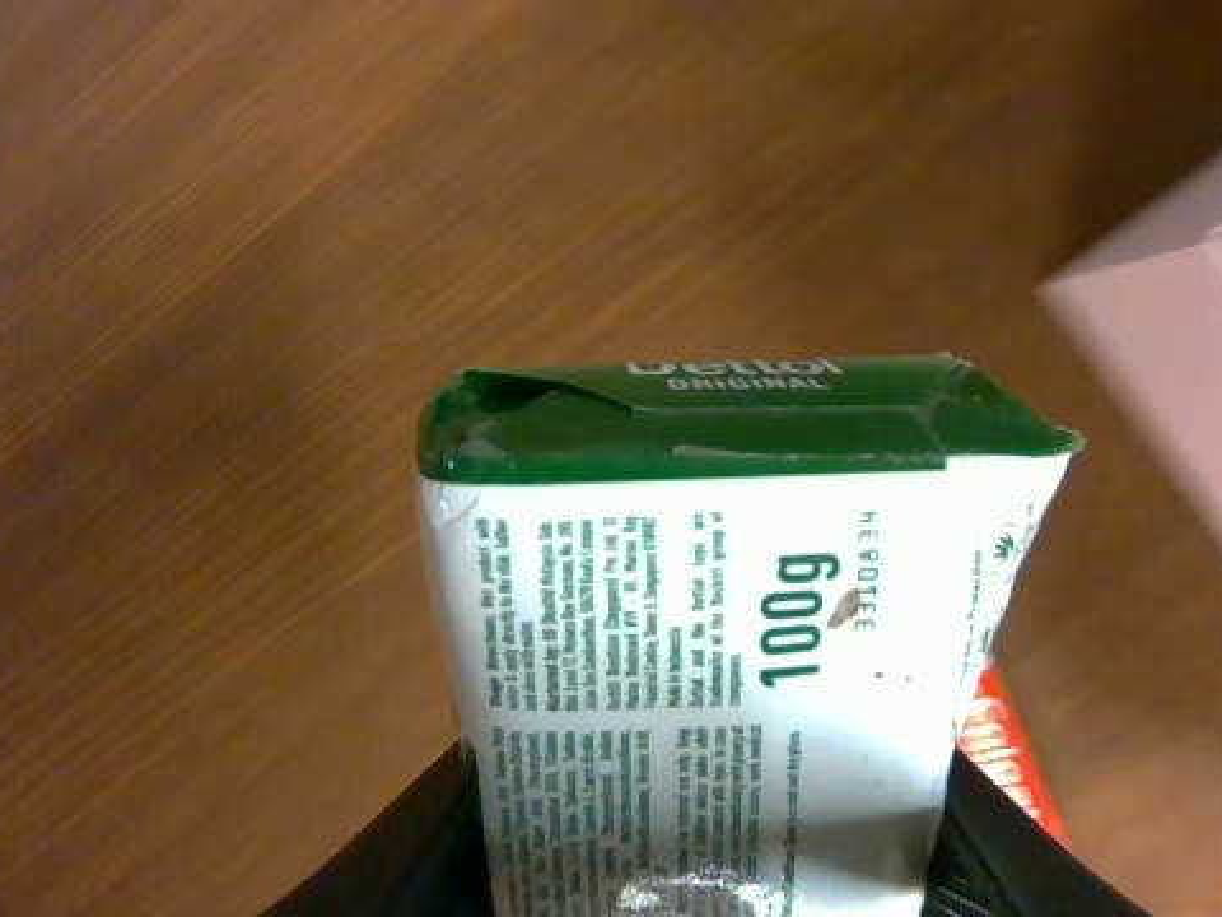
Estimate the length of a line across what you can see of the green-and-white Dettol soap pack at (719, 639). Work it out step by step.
Real size: about 4.4 cm
Edges: (448, 646), (993, 633)
Size in pixels = sqrt((993 - 448)^2 + (646 - 633)^2) = 545 px
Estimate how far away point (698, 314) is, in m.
0.240
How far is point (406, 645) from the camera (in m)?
0.261
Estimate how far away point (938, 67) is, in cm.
22.5
